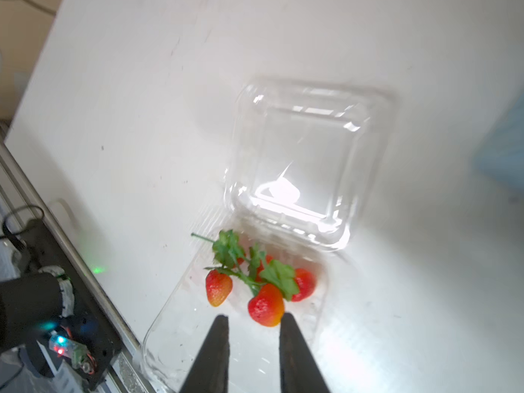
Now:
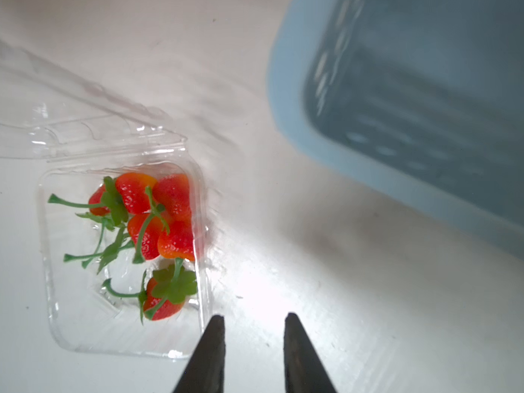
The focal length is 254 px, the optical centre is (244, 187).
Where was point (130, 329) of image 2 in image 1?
hidden
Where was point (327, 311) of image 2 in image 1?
[509, 350]
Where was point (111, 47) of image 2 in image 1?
[314, 74]
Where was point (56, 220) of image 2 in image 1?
[237, 207]
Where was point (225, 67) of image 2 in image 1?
[426, 102]
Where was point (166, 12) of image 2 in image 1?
[372, 50]
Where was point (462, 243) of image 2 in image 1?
out of view
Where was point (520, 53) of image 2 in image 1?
out of view
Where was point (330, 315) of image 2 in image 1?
[512, 355]
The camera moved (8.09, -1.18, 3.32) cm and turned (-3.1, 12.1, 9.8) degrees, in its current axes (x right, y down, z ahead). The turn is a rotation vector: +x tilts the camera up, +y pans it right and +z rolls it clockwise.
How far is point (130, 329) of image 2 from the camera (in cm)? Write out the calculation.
Same point in image 1: hidden, so can't triangulate
Depth by eye ≈ 16.8 cm
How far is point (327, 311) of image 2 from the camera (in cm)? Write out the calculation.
Same point in image 1: (509, 350)
Lens distortion: small, but non-square pixels can throw off triangulation
Depth by eye ≈ 14.4 cm
